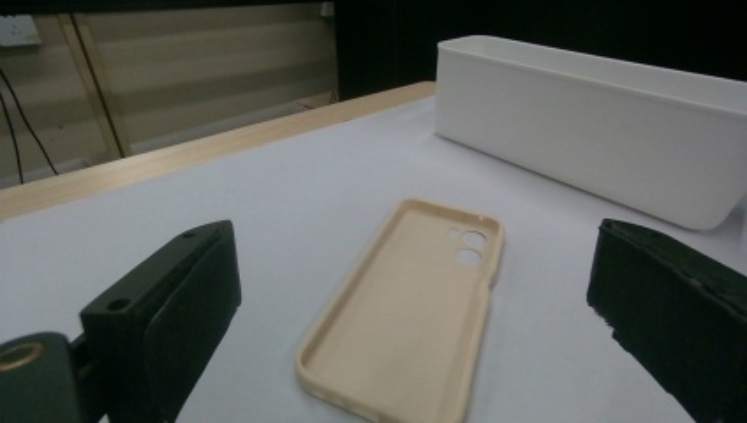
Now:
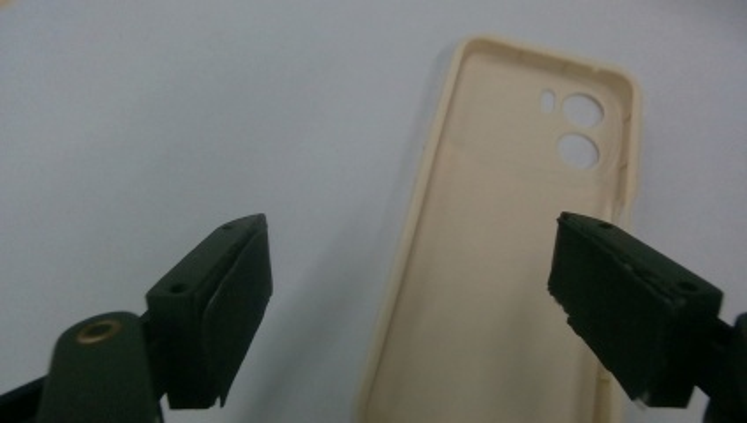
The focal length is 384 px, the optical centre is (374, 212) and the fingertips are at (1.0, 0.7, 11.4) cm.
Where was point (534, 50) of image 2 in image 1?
[444, 207]
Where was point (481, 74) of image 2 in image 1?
[413, 219]
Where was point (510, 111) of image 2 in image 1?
[428, 236]
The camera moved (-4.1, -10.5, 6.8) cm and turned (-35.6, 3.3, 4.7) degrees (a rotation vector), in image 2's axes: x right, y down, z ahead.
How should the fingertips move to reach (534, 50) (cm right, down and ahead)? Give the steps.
Same point in image 1: (444, 207)
Lens distortion: small
With the camera's turn undone = (444, 207) rotated by (35.6, -3.3, -4.7) degrees = (422, -76)
Disparity in y = -76 - 50 = -126 px
Pixels from centre = -76 - 212 = -288 px
Depth = (focal length · move down - pixels from centre · move ahead) / disparity = (384 · (-10.5) - (-288) · 6.8) / (-126) = (-4032 - (-1958.4)) / (-126) = -2073.6 / (-126) = 16.5 cm
Right of the camera = (x - centre x) · depth / focal length = (534 - 374) · 16.5 / 384 = 6.9 cm
Down from the camera = (y - centre y) · depth / focal length = (50 - 212) · 16.5 / 384 = -7.0 cm
From the fingertips = (right, down, depth) - fingertips = (6.9, -7.0, 16.5) - (1.0, 0.7, 11.4) = (5.9, -7.7, 5.1) cm
If I closed now, would that point be between the fingertips? no
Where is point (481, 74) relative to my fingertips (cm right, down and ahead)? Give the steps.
Same point in image 1: (413, 219)
Lens distortion: small
With the camera's turn undone = (413, 219) rotated by (35.6, -3.3, -4.7) degrees = (385, -55)
Disparity in y = -55 - 74 = -129 px
Pixels from centre = -55 - 212 = -267 px
Depth = (focal length · move down - pixels from centre · move ahead) / disparity = (384 · (-10.5) - (-267) · 6.8) / (-129) = (-4032 - (-1815.6)) / (-129) = -2216.4 / (-129) = 17.2 cm
Right of the camera = (x - centre x) · depth / focal length = (481 - 374) · 17.2 / 384 = 4.8 cm
Down from the camera = (y - centre y) · depth / focal length = (74 - 212) · 17.2 / 384 = -6.2 cm
From the fingertips = (right, down, depth) - fingertips = (4.8, -6.2, 17.2) - (1.0, 0.7, 11.4) = (3.8, -6.9, 5.8) cm
If I closed now, would that point be between the fingertips? no
